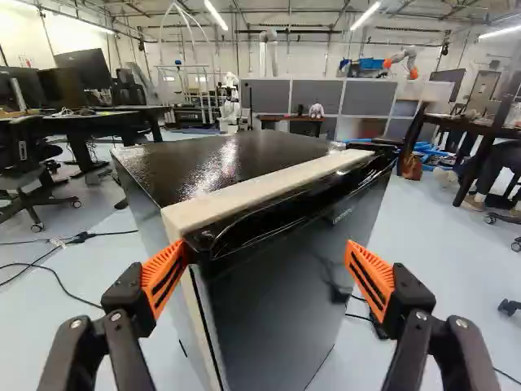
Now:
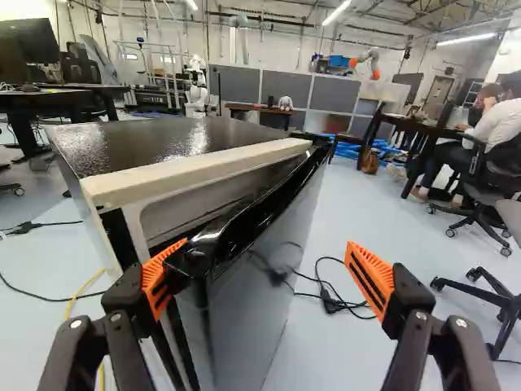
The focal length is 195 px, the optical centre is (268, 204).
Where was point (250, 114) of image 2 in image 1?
[280, 124]
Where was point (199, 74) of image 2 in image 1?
[233, 90]
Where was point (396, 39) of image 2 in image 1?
[431, 36]
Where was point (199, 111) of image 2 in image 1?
[232, 124]
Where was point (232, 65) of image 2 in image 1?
[262, 78]
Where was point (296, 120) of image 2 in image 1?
[327, 127]
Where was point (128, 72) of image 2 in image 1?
[167, 93]
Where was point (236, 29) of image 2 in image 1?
[265, 44]
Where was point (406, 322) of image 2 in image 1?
on the gripper
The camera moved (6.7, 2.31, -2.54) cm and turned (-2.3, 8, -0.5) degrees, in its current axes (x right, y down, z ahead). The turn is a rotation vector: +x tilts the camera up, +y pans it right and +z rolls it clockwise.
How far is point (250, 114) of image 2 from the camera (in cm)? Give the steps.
Match in image 1: (280, 124)
Lens distortion: small
With the camera's turn undone = (280, 124) rotated by (2.3, -8, 0.5) degrees = (253, 115)
Disparity in x = 253 - 250 = 3 px, too small to triangulate
Estimated depth ≈ 329.3 cm
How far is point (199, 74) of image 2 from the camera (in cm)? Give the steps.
Match in image 1: (233, 90)
Lens distortion: small
With the camera's turn undone = (233, 90) rotated by (2.3, -8, 0.5) degrees = (204, 74)
Disparity in x = 204 - 199 = 5 px, too small to triangulate
Estimated depth ≈ 230.6 cm
